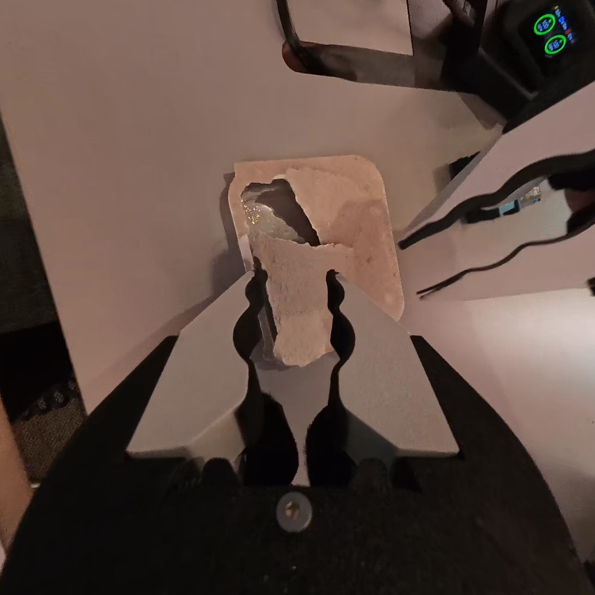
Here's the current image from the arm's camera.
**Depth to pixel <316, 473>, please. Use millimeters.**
209 mm.

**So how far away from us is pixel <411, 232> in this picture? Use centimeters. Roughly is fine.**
16 cm.

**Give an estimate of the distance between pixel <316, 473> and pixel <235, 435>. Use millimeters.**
173 mm.

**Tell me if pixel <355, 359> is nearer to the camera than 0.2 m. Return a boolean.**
True

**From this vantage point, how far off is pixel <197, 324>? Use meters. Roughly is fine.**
0.10 m.

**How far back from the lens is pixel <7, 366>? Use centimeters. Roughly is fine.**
27 cm.

